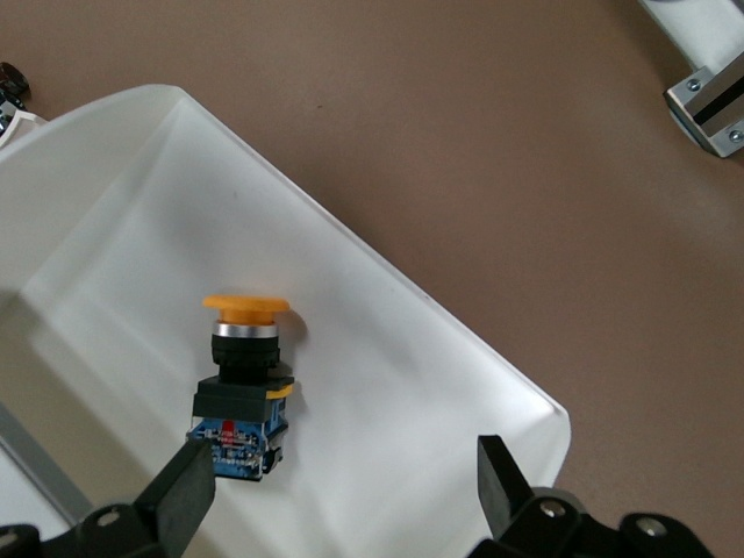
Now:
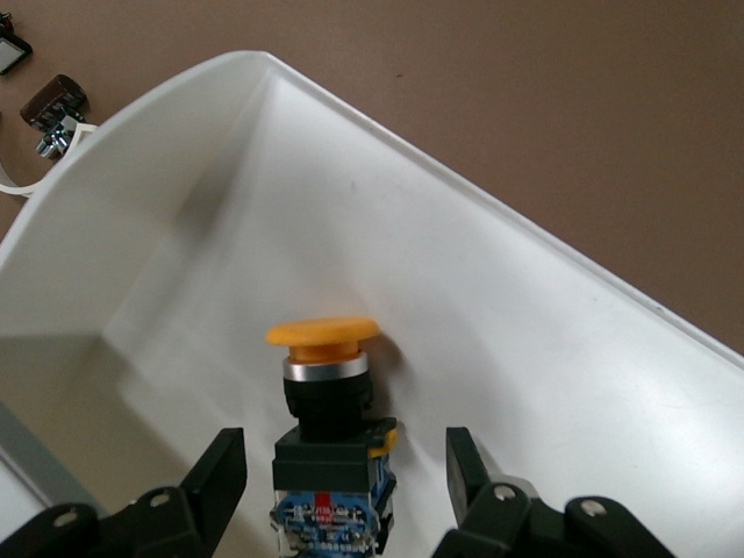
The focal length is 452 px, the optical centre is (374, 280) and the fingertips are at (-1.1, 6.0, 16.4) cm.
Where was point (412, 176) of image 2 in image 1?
[279, 192]
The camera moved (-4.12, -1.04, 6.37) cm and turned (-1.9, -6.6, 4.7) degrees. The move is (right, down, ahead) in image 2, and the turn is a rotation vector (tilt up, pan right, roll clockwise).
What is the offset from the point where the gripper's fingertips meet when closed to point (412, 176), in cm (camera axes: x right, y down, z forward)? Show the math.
In image 1: (279, 192)
Lens distortion: small
Without the rotation = (279, 192) rotated by (1.9, 6.6, -4.7) degrees = (324, 184)
Disparity in x = 324 − 412 = -88 px
Pixels from centre = 324 − 374 = -50 px
Depth = (focal length × move right − pixels from centre × move ahead) / disparity = (452 × (-4.12) − (-50) × 6.37) / (-88) = (-1862.24 − (-318.5)) / (-88) = -1543.74 / (-88) = 17.5 cm
Right of the camera = (x − centre x) × depth / focal length = (412 − 374) × 17.5 / 452 = 1.5 cm
Down from the camera = (y − centre y) × depth / focal length = (176 − 280) × 17.5 / 452 = -4.0 cm
Offset = (right, down, depth) − fingertips = (1.5, -4.0, 17.5) − (-1.1, 6.0, 16.4) = (2.6, -10.0, 1.1) cm
Between the fingers? no
